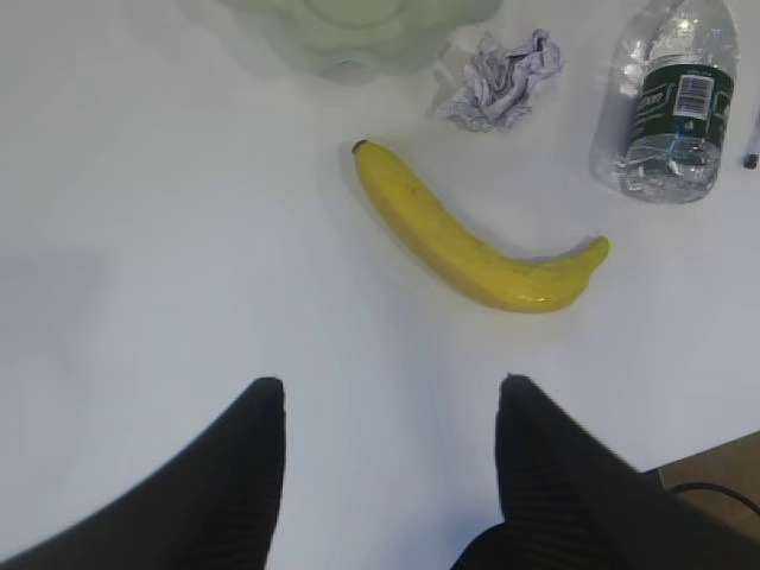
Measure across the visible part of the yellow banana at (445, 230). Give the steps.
Physical size ≈ 16.3 cm
Edge pixels: (367, 198), (585, 288)
Apparent size = √((585 - 367)² + (288 - 198)²) = 236 px
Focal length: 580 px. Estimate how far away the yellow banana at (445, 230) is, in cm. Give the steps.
Distance = focal length · physical size / apparent size = 580 · 16.3 / 236 = 40.1 cm
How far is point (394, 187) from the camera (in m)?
0.394
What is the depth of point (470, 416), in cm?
41.1
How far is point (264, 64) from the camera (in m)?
0.433
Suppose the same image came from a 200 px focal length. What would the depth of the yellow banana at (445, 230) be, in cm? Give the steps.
Distance = focal length · physical size / apparent size = 200 · 16.3 / 236 = 13.8 cm
